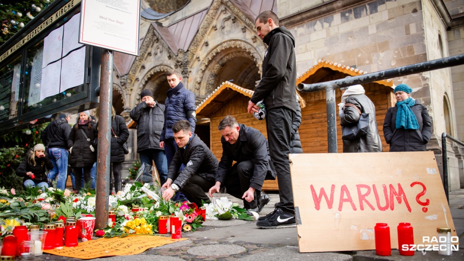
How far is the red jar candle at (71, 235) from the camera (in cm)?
258.0
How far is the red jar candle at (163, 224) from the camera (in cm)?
316.0
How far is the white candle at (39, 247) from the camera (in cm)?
232.8
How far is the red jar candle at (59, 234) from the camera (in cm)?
254.5
